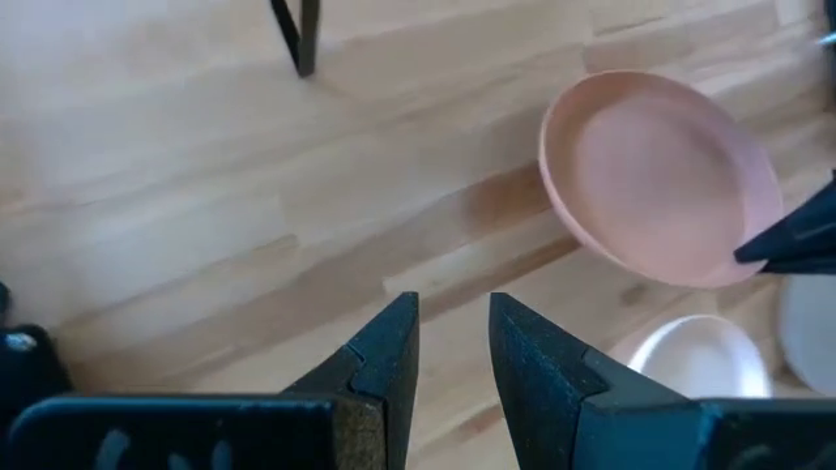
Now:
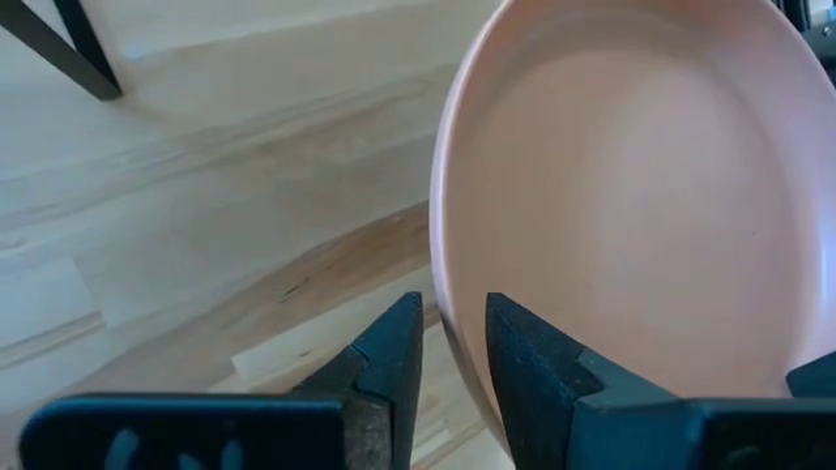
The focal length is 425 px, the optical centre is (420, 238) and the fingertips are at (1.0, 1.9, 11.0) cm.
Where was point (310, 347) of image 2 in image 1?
[440, 278]
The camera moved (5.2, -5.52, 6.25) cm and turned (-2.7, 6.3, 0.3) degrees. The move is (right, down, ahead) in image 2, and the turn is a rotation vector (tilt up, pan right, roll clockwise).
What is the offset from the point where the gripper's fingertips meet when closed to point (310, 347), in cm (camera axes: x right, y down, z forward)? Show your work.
In image 1: (440, 278)
Lens distortion: small
Corrected for the turn = (440, 278) rotated by (2.7, -6.3, -0.3) degrees = (393, 258)
Parallax in y = 258 - 347 = -89 px
Pixels from centre = 258 - 238 = 20 px
Depth = (focal length × move down - pixels from centre × move ahead) / parallax = (425 × (-5.52) - 20 × 6.25) / (-89) = (-2346 - 125) / (-89) = -2471 / (-89) = 27.8 cm
Right of the camera = (x - centre x) × depth / focal length = (310 - 420) × 27.8 / 425 = -7.2 cm
Down from the camera = (y - centre y) × depth / focal length = (347 - 238) × 27.8 / 425 = 7.1 cm
From the fingertips = (right, down, depth) - fingertips = (-7.2, 7.1, 27.8) - (1.0, 1.9, 11.0) = (-8.2, 5.2, 16.8) cm
If I closed now, would that point be between the fingertips? no
